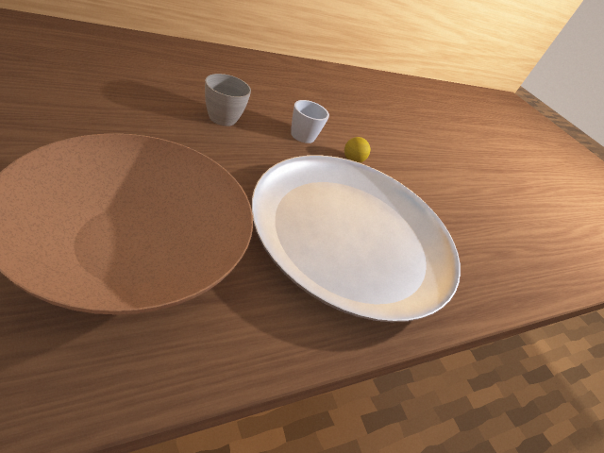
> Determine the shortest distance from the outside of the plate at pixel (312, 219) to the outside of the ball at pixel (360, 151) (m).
0.03 metres
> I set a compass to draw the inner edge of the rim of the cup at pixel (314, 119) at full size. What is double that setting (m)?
0.05 metres
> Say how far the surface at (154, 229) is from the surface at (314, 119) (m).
0.29 metres
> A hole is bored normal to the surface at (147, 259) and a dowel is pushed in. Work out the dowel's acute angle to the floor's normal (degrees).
0°
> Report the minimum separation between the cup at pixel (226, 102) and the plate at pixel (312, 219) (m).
0.11 metres
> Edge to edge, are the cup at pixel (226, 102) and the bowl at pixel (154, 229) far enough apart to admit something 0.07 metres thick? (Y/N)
Y
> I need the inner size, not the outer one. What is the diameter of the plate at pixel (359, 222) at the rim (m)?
0.26 metres
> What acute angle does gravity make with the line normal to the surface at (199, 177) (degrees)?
46°
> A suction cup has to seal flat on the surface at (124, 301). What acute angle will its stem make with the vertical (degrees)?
34°
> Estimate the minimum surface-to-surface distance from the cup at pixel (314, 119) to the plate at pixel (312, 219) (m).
0.06 metres
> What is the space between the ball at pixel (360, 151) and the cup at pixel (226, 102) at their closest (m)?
0.16 metres
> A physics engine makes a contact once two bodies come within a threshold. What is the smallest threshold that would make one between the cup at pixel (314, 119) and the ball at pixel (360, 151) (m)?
0.04 metres
